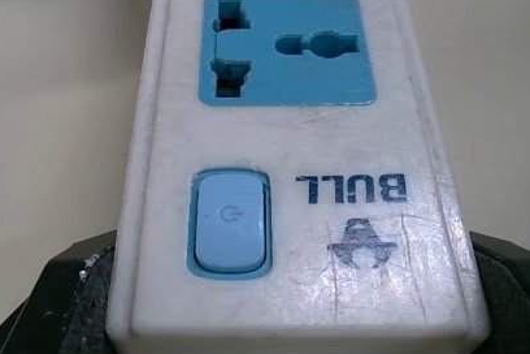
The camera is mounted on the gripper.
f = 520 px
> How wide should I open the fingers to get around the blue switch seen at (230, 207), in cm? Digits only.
1.1
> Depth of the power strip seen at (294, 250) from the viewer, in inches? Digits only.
3.0
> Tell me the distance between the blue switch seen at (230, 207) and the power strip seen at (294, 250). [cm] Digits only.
1.2
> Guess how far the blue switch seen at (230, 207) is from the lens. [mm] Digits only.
80
